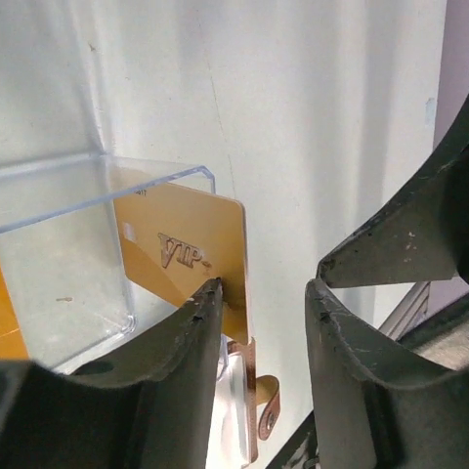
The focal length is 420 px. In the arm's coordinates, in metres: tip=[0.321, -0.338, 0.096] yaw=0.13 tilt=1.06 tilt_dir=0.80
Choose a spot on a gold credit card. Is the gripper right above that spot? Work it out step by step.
Gold credit card: at (180, 222)
Going straight down, the gripper lands at: (164, 259)
Error right in the picture ≈ -0.005 m, after correcting for the viewing angle (in raw pixels, the point is right of the landing spot)
Error up in the picture ≈ 0.020 m
Picture right, in the arm's axes = (cos(yaw), sin(yaw)) = (cos(0.13), sin(0.13)) = (0.992, 0.130)
Picture up, in the arm's axes = (-sin(yaw), cos(yaw)) = (-0.130, 0.992)
Move = error right · picture right + error up · picture up = -0.005 · (0.992, 0.130) + 0.020 · (-0.130, 0.992) = (-0.008, 0.019) m
Target = tip + move = (0.321, -0.338) + (-0.008, 0.019) = (0.313, -0.319) m
Distance to move = √((-0.008)² + 0.019²) = 0.021 m
Lined up (within 0.02 m)? 0.021 ≥ 0.02, so no
